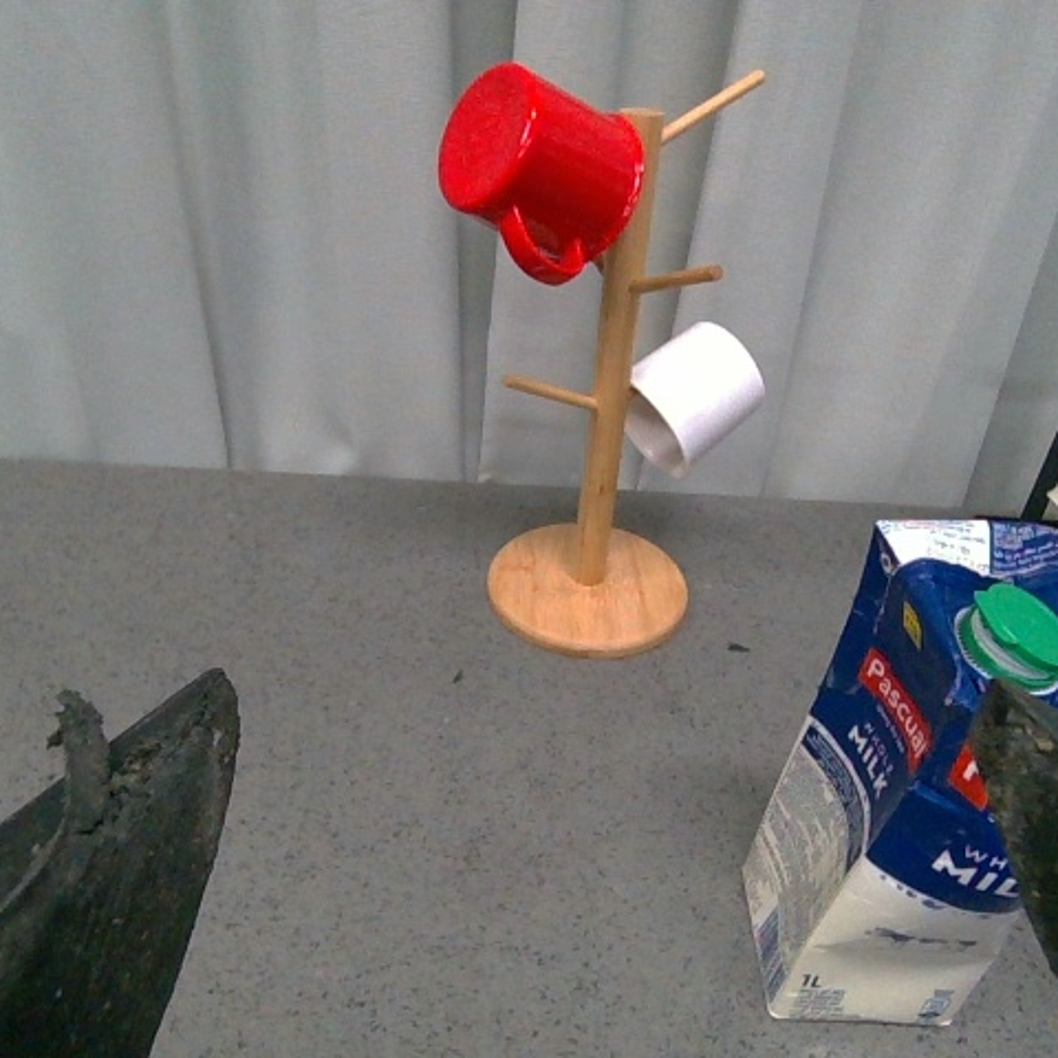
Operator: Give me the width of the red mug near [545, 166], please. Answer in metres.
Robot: The red mug near [545, 166]: about 0.092 metres.
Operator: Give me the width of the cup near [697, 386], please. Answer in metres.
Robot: The cup near [697, 386]: about 0.088 metres.
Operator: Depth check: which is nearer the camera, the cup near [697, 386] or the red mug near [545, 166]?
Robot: The red mug is closer.
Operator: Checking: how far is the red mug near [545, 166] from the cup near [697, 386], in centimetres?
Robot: It comes to 16.9 centimetres.
